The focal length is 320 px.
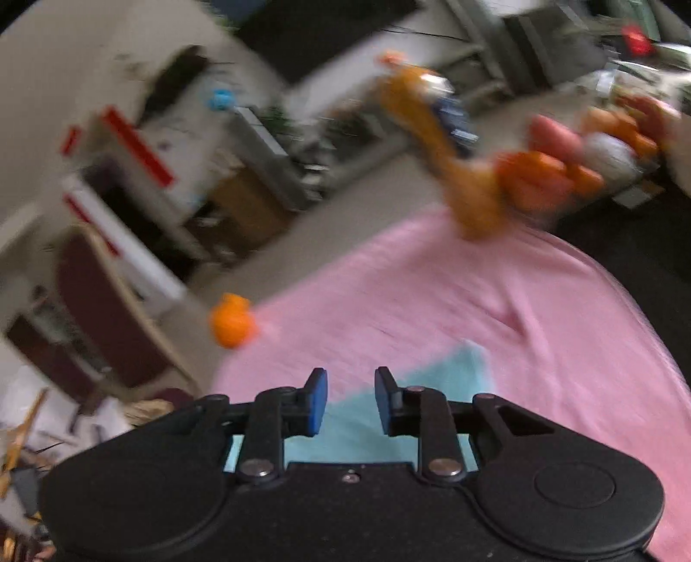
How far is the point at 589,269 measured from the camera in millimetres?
292

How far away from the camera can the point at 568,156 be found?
12.72 inches

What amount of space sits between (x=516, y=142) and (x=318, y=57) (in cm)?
143.7

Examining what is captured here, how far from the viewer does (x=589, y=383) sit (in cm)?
22.3

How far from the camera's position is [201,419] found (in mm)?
73

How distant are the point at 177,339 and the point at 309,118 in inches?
84.91

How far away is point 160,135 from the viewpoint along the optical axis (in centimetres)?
216.5

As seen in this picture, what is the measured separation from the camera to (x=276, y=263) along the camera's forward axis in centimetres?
209.2

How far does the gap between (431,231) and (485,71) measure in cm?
191.7

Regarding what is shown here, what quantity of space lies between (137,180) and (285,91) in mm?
1966

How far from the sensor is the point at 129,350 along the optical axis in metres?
0.665

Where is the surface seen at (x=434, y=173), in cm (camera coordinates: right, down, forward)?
(11.0, -16.8, 40.0)

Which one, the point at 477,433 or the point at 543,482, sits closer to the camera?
the point at 543,482

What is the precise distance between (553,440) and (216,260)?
285.4 cm

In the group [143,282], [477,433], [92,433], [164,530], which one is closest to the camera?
[164,530]

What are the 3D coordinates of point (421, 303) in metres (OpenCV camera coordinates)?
(0.095, 0.006, 0.435)

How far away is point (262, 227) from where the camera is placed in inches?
93.06

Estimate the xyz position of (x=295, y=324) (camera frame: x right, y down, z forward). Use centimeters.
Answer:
(-10.9, 4.8, 60.5)

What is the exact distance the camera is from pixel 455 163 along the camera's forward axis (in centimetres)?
37.3

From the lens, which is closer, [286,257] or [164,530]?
[164,530]

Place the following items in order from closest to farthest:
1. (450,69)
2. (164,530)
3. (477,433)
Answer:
(164,530) → (477,433) → (450,69)

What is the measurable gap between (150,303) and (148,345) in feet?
11.641

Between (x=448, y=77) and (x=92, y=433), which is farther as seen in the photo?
(x=448, y=77)
